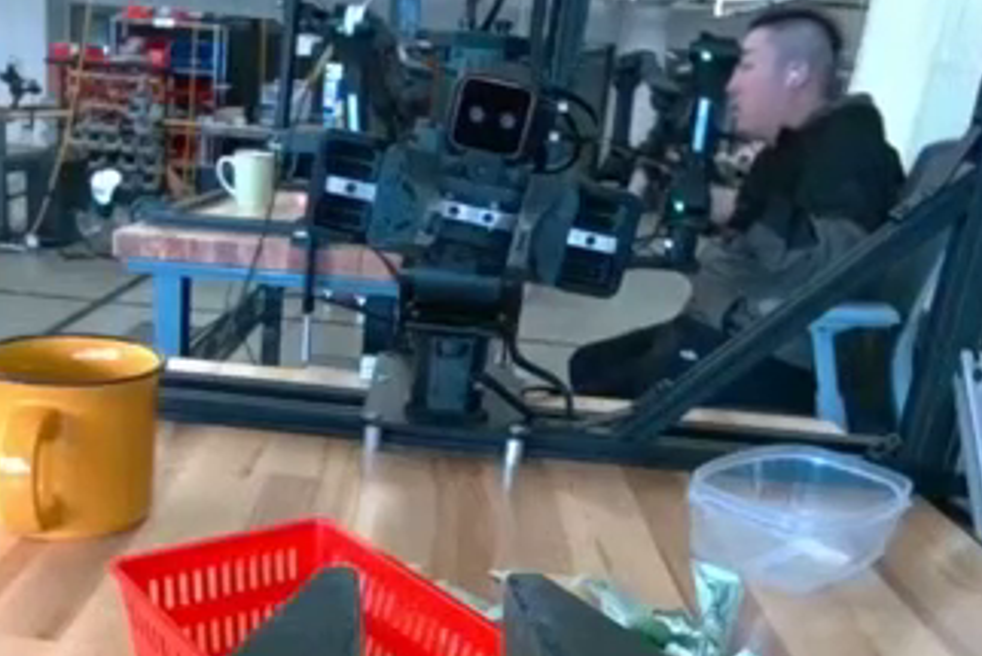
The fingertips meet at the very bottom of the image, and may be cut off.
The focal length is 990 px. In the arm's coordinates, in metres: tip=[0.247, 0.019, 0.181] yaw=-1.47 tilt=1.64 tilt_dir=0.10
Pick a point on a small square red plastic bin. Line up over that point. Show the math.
Small square red plastic bin: at (208, 587)
Spot straight below the gripper: below the image
Error right in the image ≈ -0.068 m
Error up in the image ≈ 0.311 m
Image right, in the arm's axes = (cos(yaw), sin(yaw)) = (cos(-1.47), sin(-1.47)) = (0.101, -0.995)
Image up, in the arm's axes = (-sin(yaw), cos(yaw)) = (0.995, 0.101)
Move = error right × image right + error up × image up = -0.068 × (0.101, -0.995) + 0.311 × (0.995, 0.101) = (0.303, 0.099) m
New position = tip + move = (0.247, 0.019) + (0.303, 0.099) = (0.550, 0.118) m
Distance to move = √(0.303² + 0.099²) = 0.319 m
Lined up to begin with (within 0.02 m)? 0.319 ≥ 0.02, so no
